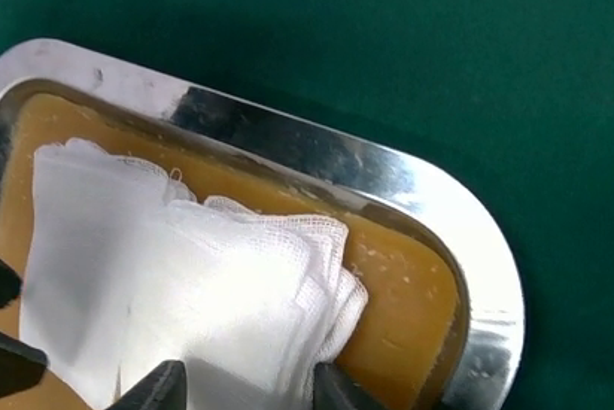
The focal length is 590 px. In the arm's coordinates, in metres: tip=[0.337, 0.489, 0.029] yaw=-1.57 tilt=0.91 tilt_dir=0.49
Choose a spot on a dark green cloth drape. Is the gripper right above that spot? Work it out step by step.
Dark green cloth drape: at (556, 70)
Spot straight below the gripper: (238, 367)
Error right in the image ≈ 0.068 m
Error up in the image ≈ 0.068 m
Image right, in the arm's axes = (cos(yaw), sin(yaw)) = (cos(-1.57), sin(-1.57)) = (0.001, -1.000)
Image up, in the arm's axes = (-sin(yaw), cos(yaw)) = (1.000, 0.001)
Move = error right · image right + error up · image up = 0.068 · (0.001, -1.000) + 0.068 · (1.000, 0.001) = (0.068, -0.068) m
Goal = tip + move = (0.337, 0.489) + (0.068, -0.068) = (0.405, 0.421) m
Length of the move = √(0.068² + (-0.068)²) = 0.096 m
Lined up (within 0.02 m)? 0.096 ≥ 0.02, so no
